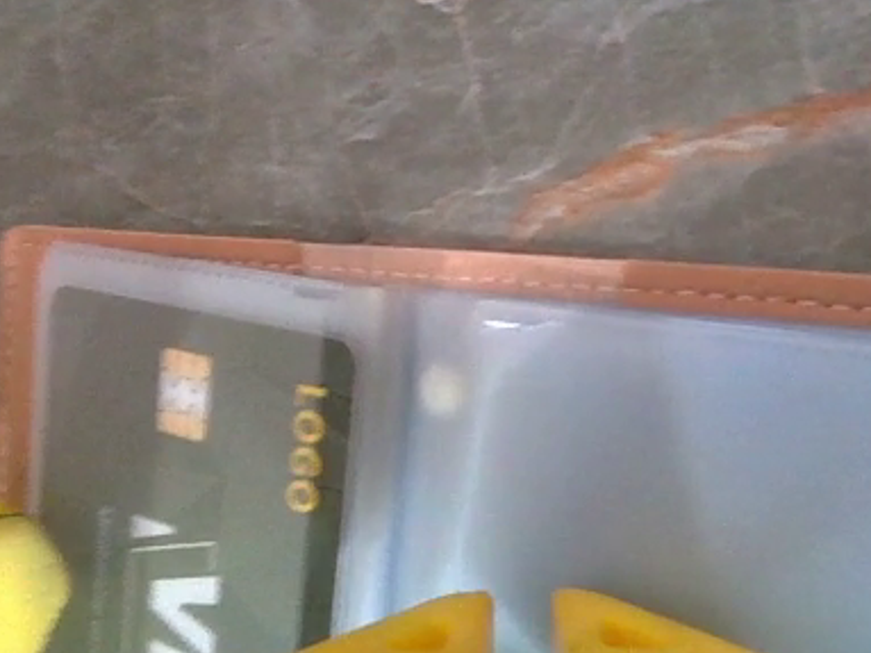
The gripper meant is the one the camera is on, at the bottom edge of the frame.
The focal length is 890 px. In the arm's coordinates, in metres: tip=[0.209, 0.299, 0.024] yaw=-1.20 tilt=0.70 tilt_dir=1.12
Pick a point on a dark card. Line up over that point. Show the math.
Dark card: at (192, 444)
Where the gripper would land: (530, 631)
Offset right in the picture ≈ -0.046 m
Offset up in the picture ≈ 0.018 m
Picture right, in the arm's axes = (cos(yaw), sin(yaw)) = (cos(-1.20), sin(-1.20)) = (0.362, -0.932)
Picture up, in the arm's axes = (-sin(yaw), cos(yaw)) = (0.932, 0.362)
Move = offset right × picture right + offset up × picture up = -0.046 × (0.362, -0.932) + 0.018 × (0.932, 0.362) = (0.000, 0.049) m
Goal = tip + move = (0.209, 0.299) + (0.000, 0.049) = (0.209, 0.348) m
Length of the move = √(0.000² + 0.049²) = 0.049 m
Already lined up (within 0.02 m)? 0.049 ≥ 0.02, so no
